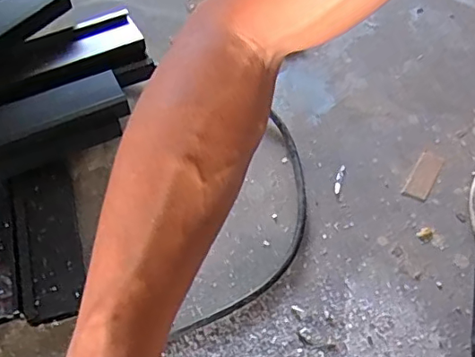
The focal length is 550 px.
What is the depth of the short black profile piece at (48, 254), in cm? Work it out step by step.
Endpoints: (41, 167), (56, 320)
True size ≈ 12.9 cm
Size in pixels = sqrt((56 - 41)^2 + (320 - 167)^2) = 154 px
Depth = focal length * true size / size in pixels = 550 * 12.9 / 154 = 46.1 cm
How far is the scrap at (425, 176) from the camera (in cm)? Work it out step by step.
Endpoints: (434, 152), (412, 198)
True size ≈ 4.8 cm
Size in pixels = sqrt((434 - 412)^2 + (198 - 152)^2) = 51 px
Depth = focal length * true size / size in pixels = 550 * 4.8 / 51 = 51.8 cm
